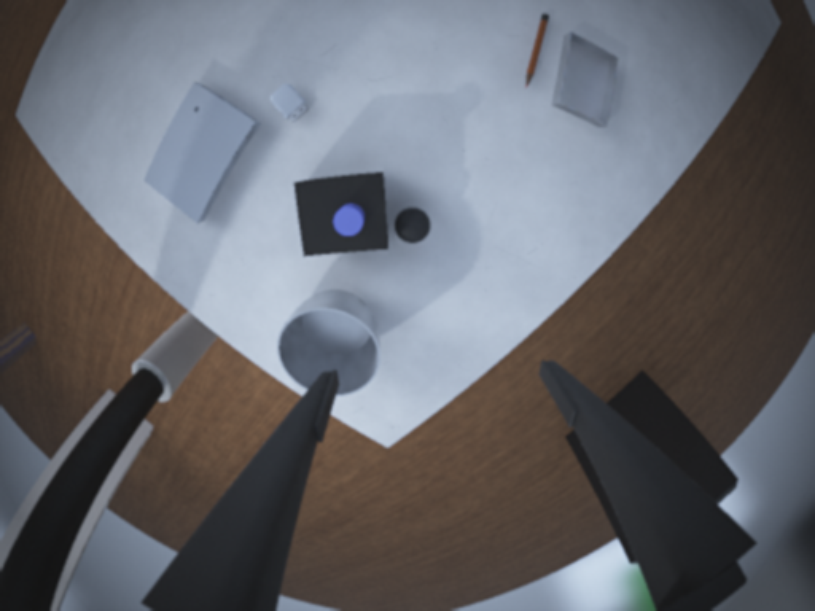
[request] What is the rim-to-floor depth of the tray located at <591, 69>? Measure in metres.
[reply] ~0.017 metres.
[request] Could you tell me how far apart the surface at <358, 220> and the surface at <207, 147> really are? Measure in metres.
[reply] ~0.215 metres.
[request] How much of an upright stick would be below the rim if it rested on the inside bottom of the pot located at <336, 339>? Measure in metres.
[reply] ~0.073 metres.
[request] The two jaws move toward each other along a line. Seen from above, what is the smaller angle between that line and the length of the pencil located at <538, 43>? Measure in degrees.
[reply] ~72 deg.
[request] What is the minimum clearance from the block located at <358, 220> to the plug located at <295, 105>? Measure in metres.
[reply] ~0.069 metres.
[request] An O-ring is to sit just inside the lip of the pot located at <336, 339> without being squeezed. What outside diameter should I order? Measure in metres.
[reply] ~0.111 metres.
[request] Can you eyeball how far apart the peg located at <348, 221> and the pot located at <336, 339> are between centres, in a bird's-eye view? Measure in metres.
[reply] ~0.148 metres.
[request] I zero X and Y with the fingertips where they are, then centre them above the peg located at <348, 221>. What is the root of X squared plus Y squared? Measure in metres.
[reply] ~0.058 metres.
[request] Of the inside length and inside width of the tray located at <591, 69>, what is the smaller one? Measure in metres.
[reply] ~0.071 metres.
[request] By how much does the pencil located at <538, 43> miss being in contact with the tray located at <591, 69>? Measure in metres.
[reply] ~0.027 metres.
